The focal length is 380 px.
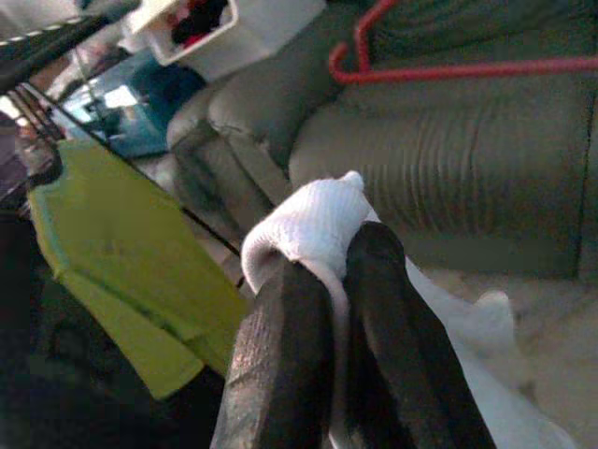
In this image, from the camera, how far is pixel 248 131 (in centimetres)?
81.6

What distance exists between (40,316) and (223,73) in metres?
0.777

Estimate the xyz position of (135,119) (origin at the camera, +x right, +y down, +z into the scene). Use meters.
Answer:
(-0.487, -0.313, 1.089)

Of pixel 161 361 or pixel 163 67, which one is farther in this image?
pixel 163 67

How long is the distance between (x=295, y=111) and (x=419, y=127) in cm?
28.9

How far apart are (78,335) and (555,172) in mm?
692

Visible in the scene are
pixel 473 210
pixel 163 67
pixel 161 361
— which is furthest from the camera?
pixel 163 67

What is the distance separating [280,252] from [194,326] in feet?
1.708

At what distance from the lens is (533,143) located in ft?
1.796

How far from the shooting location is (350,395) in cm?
6.7

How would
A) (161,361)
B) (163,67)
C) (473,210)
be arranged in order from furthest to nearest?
(163,67)
(473,210)
(161,361)

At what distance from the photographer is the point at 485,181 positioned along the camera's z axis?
1.923 feet

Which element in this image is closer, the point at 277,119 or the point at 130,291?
the point at 130,291

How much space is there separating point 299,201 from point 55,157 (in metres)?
0.561

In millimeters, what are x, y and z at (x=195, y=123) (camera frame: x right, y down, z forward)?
(-263, -252, 920)

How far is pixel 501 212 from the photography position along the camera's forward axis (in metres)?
0.612

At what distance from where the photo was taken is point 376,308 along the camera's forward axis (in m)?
0.063

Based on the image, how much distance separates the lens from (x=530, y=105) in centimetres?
60.0

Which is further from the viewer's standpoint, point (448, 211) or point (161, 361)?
point (448, 211)

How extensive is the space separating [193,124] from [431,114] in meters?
0.553

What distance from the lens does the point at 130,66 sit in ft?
3.535

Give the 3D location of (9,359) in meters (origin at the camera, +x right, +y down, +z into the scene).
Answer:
(-0.326, 0.146, 0.418)

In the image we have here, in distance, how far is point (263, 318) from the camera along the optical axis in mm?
64
